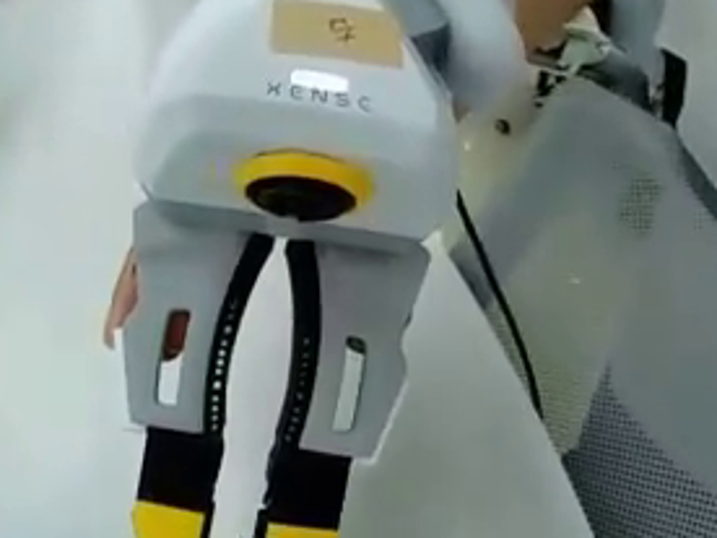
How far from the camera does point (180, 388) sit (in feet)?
0.463

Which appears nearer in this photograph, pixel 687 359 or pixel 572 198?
pixel 687 359

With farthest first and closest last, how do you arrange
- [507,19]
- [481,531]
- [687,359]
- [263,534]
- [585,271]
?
[585,271] → [687,359] → [481,531] → [263,534] → [507,19]

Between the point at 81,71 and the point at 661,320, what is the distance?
720 millimetres

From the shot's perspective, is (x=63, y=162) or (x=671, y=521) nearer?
(x=671, y=521)

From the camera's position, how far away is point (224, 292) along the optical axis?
14.8 cm

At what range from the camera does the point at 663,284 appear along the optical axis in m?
0.290

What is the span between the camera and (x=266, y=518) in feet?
0.454

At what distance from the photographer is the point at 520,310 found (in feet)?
1.217

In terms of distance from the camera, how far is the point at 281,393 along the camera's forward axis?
0.292 metres

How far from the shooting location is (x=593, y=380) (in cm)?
32.3

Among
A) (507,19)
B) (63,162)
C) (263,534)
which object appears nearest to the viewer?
(507,19)

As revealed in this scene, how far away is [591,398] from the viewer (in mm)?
322

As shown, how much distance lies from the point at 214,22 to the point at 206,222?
65 mm

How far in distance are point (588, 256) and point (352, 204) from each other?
27.0 centimetres

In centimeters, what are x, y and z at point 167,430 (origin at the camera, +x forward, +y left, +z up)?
(13.9, 5.1, -4.5)

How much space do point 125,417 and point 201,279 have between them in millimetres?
160

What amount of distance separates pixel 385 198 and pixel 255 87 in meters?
0.036

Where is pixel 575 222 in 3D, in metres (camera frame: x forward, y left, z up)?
(0.342, -0.145, 0.032)

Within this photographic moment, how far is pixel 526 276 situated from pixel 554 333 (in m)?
0.044

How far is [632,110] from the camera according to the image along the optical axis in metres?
0.306

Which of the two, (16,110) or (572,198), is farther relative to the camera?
(16,110)

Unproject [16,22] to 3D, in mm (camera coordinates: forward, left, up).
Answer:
(888, 668, 536)
